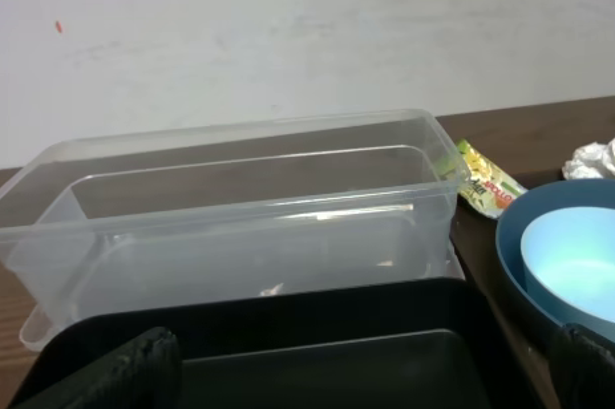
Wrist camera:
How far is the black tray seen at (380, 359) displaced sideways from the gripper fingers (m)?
right: 0.013 m
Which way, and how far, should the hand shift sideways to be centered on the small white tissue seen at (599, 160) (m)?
right: 0.237 m
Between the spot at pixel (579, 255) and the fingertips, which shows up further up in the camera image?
the spot at pixel (579, 255)
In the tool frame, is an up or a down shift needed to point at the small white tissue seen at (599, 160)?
down
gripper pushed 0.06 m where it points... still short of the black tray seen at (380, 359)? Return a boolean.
true
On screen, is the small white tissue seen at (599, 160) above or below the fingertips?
above
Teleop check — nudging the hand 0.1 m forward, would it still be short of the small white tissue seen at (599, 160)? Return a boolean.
true
